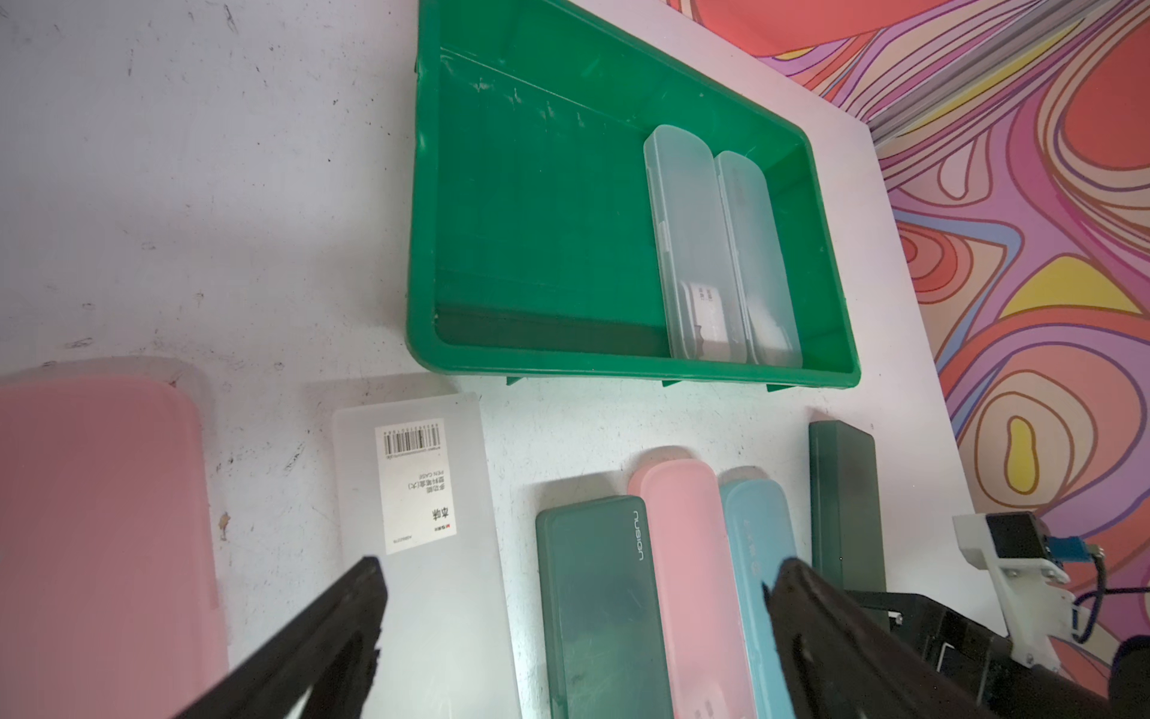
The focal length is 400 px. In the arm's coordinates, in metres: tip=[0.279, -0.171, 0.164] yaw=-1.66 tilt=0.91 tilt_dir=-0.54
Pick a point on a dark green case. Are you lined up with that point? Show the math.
Dark green case: pixel (596, 575)
Going straight down, the gripper lands at: (453, 536)
Offset right in the picture ≈ 0.085 m
Offset up in the picture ≈ -0.023 m
Picture right, in the arm's axes = (cos(yaw), sin(yaw)) = (cos(-1.66), sin(-1.66)) = (-0.089, -0.996)
Picture up, in the arm's axes = (-sin(yaw), cos(yaw)) = (0.996, -0.089)
Move = offset right * picture right + offset up * picture up = 0.085 * (-0.089, -0.996) + (-0.023) * (0.996, -0.089) = (-0.030, -0.083) m
New position = tip + move = (0.279, -0.171) + (-0.030, -0.083) = (0.249, -0.254) m
Distance to move = sqrt((-0.030)^2 + (-0.083)^2) = 0.088 m
Lined up (within 0.02 m)? 0.088 >= 0.02, so no
